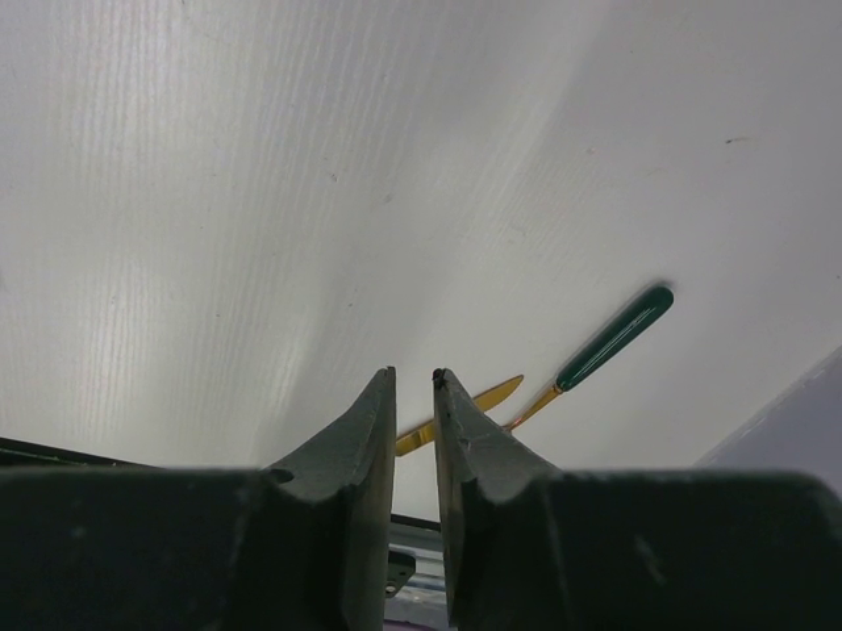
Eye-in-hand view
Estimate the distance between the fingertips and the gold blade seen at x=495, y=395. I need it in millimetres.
About 174 mm.
